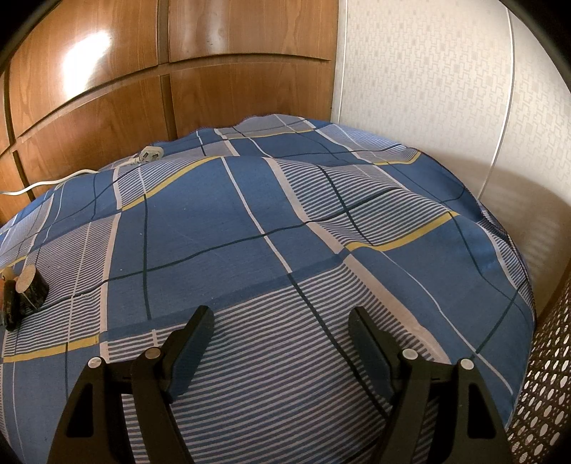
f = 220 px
- the spot at x=445, y=326 camera distance: 85 mm
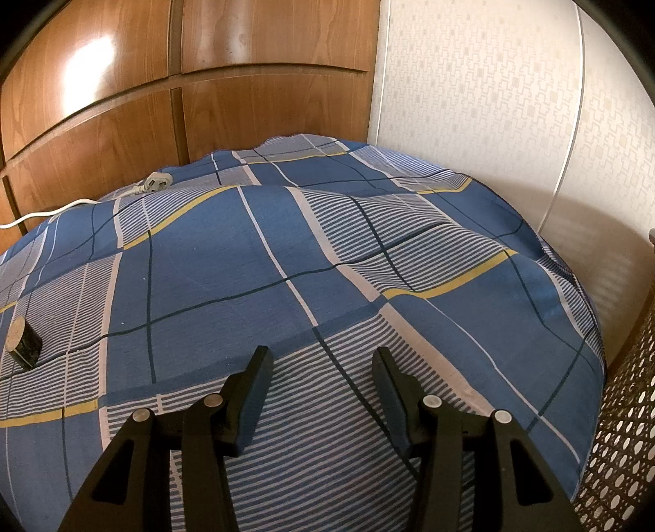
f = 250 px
- the spot at x=236, y=207 camera distance: 183 mm
